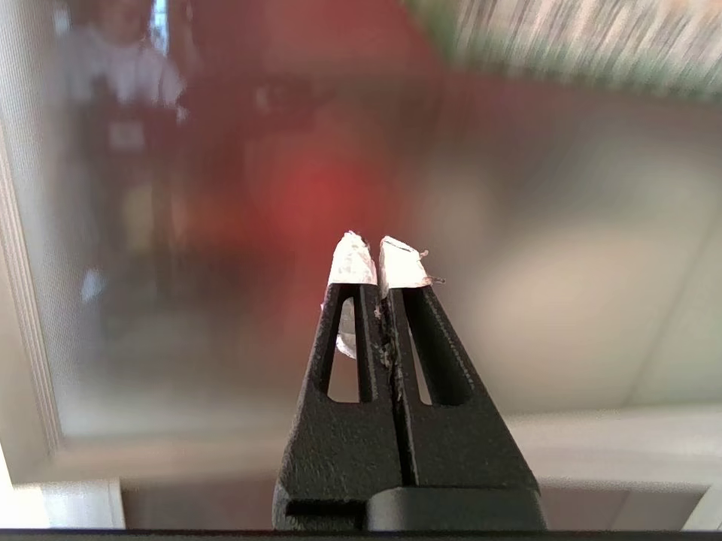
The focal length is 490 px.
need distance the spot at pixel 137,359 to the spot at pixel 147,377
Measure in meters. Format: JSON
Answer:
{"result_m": 0.020}
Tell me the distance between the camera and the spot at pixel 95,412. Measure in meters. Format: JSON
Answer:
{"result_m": 0.367}
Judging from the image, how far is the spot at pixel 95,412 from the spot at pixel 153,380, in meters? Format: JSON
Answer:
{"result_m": 0.061}
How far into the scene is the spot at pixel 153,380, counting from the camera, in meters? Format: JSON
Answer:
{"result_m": 0.355}
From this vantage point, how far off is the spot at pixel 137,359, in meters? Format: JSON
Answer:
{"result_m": 0.340}
